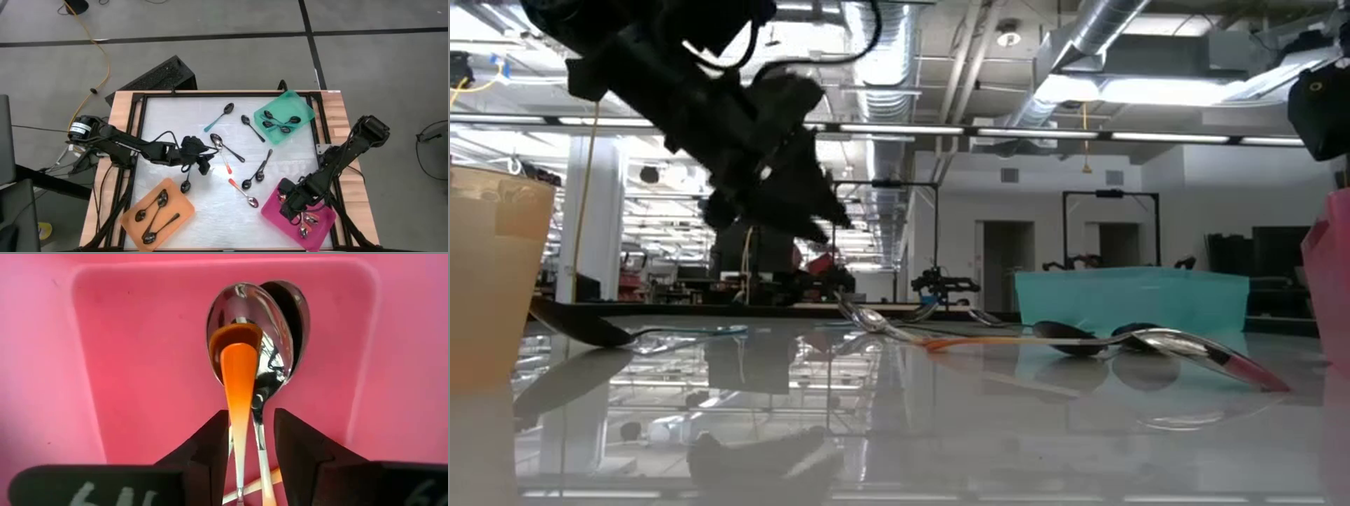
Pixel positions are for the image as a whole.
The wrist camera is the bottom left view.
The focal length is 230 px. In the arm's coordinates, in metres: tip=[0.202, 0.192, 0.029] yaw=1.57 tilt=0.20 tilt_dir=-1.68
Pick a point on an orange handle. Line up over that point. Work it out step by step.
Orange handle: at (239, 387)
Spot straight below the gripper: (249, 419)
Error right in the image ≈ -0.004 m
Error up in the image ≈ 0.020 m
Image right, in the arm's axes = (cos(yaw), sin(yaw)) = (cos(1.57), sin(1.57)) = (0.001, 1.000)
Image up, in the arm's axes = (-sin(yaw), cos(yaw)) = (-1.000, 0.001)
Move = error right · image right + error up · image up = -0.004 · (0.001, 1.000) + 0.020 · (-1.000, 0.001) = (-0.020, -0.004) m
Target = tip + move = (0.202, 0.192) + (-0.020, -0.004) = (0.182, 0.188) m
Length of the move = √((-0.020)² + (-0.004)²) = 0.02040 m
Lined up to begin with (within 0.02 m)? 0.02040 ≥ 0.02, so no
